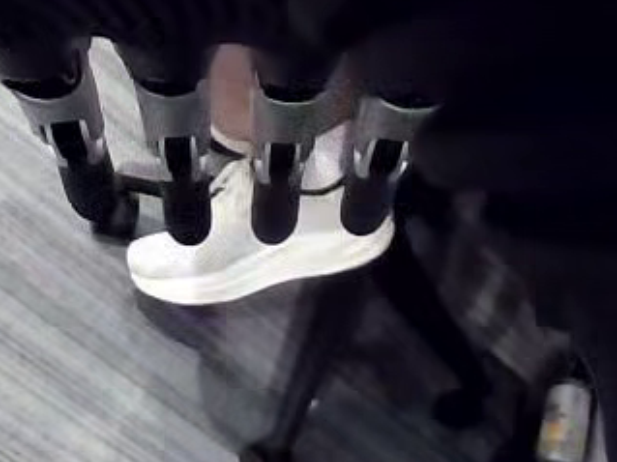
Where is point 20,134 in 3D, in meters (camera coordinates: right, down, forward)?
(-0.335, -0.109, 0.700)

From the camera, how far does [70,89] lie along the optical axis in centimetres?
11.8

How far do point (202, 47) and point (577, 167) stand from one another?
0.052 m

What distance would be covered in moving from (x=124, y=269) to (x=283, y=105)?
0.600 meters

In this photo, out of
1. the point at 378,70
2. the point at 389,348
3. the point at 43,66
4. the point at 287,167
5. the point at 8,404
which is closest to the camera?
the point at 378,70

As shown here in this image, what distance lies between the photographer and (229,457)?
2.175 ft

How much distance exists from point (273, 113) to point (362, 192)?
30 millimetres

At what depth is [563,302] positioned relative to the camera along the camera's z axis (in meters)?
0.078

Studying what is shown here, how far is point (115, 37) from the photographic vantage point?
3.61 inches

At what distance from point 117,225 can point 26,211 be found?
0.334 ft

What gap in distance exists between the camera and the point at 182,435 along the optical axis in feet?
2.128

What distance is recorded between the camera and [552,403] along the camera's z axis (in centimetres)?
81.5

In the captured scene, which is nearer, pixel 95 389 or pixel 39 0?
pixel 39 0

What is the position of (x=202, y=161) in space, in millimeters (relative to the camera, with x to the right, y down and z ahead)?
(-30, -19, 171)

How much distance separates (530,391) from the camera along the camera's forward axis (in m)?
0.865

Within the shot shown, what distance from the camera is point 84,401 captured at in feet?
2.037

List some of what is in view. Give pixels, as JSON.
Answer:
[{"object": "white shoe", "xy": [211, 259]}]

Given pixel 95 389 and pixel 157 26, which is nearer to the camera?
pixel 157 26
